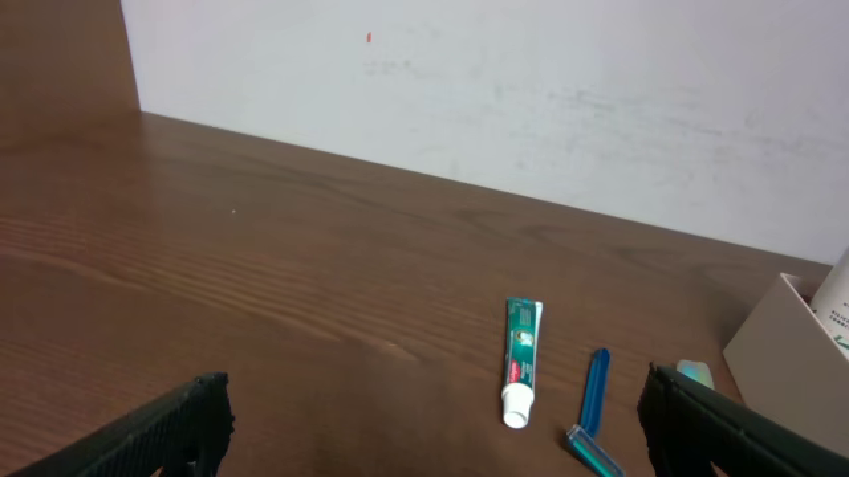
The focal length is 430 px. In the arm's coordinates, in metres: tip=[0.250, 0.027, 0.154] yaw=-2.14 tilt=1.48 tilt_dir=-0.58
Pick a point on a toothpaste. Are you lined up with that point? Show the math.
Toothpaste: pixel (523, 309)
Where the gripper would land if lowered vertically: below the picture
Error right in the picture ≈ 0.110 m
Error up in the picture ≈ 0.223 m
Picture right, in the arm's axes = (cos(yaw), sin(yaw)) = (cos(-2.14), sin(-2.14)) = (-0.539, -0.842)
Picture up, in the arm's axes = (-sin(yaw), cos(yaw)) = (0.842, -0.539)
Move = error right × picture right + error up × picture up = 0.110 × (-0.539, -0.842) + 0.223 × (0.842, -0.539) = (0.128, -0.213) m
Target = tip + move = (0.250, 0.027) + (0.128, -0.213) = (0.378, -0.186) m
Distance to move = √(0.128² + (-0.213)²) = 0.249 m
Lined up (within 0.02 m)? 0.249 ≥ 0.02, so no
